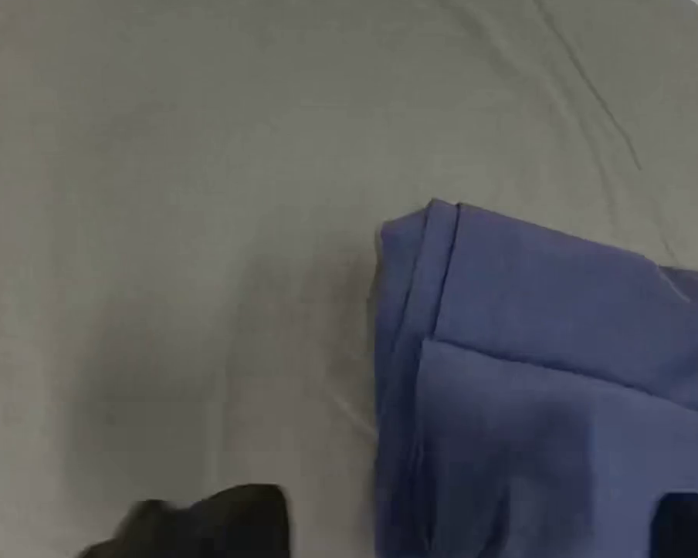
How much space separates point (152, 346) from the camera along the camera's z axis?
0.497 feet

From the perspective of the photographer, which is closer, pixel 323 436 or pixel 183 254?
pixel 323 436

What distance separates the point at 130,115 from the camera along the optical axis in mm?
203

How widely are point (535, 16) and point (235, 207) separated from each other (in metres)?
0.315

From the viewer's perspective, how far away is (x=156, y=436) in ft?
0.450

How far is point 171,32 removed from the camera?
0.786 ft

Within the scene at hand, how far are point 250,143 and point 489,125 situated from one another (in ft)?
0.416

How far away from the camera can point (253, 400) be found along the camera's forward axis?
0.146 metres

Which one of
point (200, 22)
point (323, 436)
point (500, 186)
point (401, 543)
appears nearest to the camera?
point (401, 543)

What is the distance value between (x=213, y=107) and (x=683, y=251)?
0.270 metres

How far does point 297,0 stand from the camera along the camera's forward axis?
271 mm

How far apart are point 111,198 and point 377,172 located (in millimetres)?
120

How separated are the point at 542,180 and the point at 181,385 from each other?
0.629 feet

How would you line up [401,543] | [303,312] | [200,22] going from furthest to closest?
[200,22] → [303,312] → [401,543]

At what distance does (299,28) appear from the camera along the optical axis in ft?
0.826

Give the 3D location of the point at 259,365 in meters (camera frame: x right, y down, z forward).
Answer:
(-0.032, 0.029, 0.152)

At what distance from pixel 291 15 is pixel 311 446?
0.257 m

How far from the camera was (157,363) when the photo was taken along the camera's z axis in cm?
14.9

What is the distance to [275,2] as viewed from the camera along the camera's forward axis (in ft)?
0.871

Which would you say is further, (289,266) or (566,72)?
(566,72)

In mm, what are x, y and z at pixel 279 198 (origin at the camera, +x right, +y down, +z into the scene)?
(-30, -34, 186)

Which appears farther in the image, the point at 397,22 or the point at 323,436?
the point at 397,22

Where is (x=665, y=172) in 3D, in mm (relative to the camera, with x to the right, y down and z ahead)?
(206, -77, 234)
